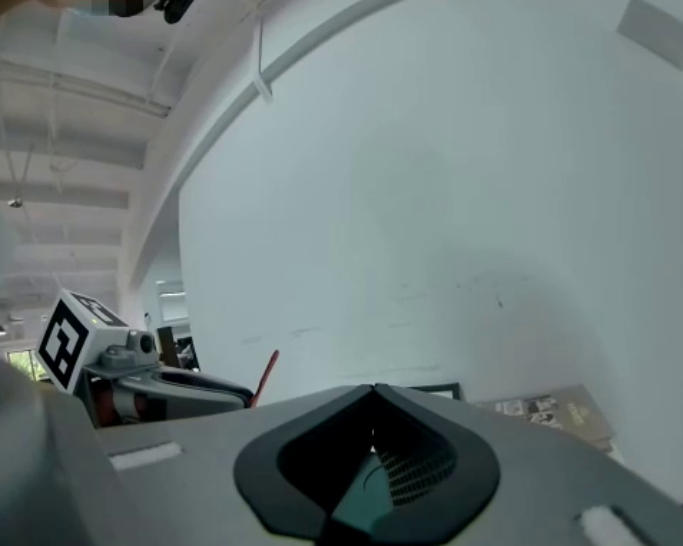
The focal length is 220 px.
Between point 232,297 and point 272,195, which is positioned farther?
point 232,297

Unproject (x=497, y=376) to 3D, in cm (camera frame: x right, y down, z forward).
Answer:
(32.2, 22.0, 35.4)

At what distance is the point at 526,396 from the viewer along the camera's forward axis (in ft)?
1.02

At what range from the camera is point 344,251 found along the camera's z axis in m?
0.56

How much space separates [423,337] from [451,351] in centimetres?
7.2

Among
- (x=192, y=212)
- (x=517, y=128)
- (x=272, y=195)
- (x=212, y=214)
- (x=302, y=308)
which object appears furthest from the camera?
(x=192, y=212)

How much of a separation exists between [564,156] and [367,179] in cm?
45.8

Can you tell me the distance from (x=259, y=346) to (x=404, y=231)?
65.4 cm

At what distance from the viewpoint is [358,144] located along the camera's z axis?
0.54 m

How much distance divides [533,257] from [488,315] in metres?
0.15

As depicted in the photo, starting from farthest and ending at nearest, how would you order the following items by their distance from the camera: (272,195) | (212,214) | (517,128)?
(212,214) > (272,195) > (517,128)

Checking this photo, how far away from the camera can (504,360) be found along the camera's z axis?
0.35 m

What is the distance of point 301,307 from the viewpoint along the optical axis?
65.2cm

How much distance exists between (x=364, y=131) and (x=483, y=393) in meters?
0.71

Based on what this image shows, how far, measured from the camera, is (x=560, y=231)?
0.29 meters

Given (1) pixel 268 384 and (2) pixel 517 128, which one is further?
(1) pixel 268 384

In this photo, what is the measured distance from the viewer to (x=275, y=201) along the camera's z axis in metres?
0.71

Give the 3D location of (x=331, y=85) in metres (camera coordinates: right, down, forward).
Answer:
(-0.055, -0.616, 0.596)

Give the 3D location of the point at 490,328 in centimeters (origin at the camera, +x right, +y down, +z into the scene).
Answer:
(30.2, 11.5, 36.9)

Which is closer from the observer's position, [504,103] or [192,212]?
[504,103]

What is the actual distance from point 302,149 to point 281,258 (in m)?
0.35

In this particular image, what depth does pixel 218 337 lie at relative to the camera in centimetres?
96.9

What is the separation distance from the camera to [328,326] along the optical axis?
1.956 feet
